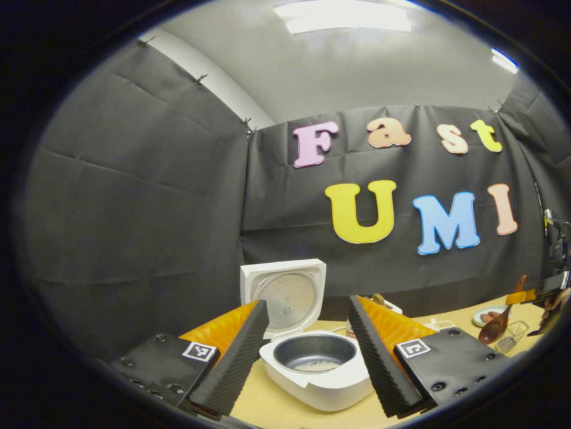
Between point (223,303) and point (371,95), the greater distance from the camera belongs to point (371,95).
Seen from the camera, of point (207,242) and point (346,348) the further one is point (207,242).
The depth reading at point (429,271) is 0.656 m.
